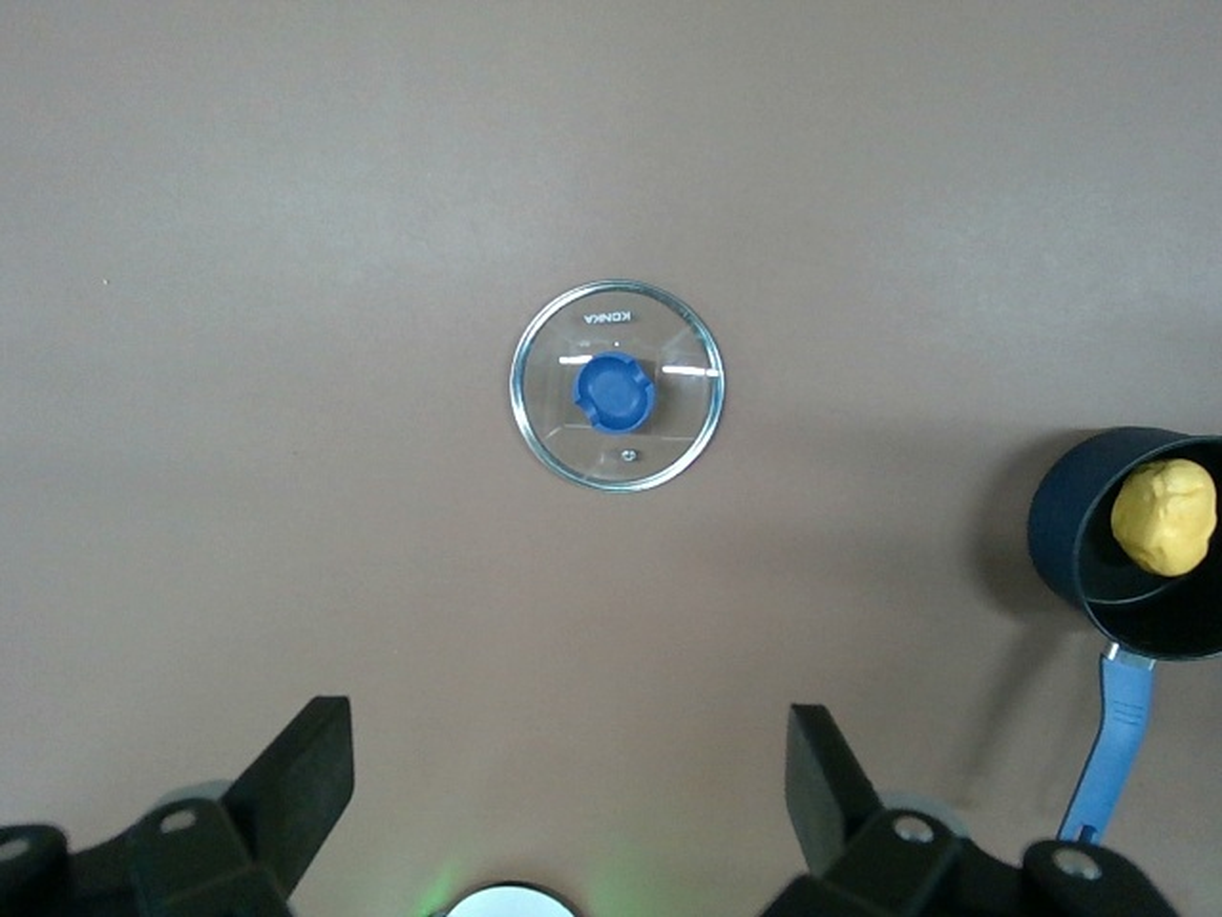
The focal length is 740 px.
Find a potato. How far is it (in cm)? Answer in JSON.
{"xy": [1165, 516], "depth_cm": 55.3}
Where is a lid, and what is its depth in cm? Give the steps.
Pixel: (617, 386)
Opposite edges: (542, 310), (691, 459)
Span in the image = sqrt((691 - 542)^2 + (459 - 310)^2) = 211 px
Real span ≈ 17.1 cm
Distance = focal length * real span / span in the image = 740 * 17.1 / 211 = 60.0 cm
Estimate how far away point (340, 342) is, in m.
0.609
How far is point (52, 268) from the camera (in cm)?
60.7
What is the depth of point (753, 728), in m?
0.662
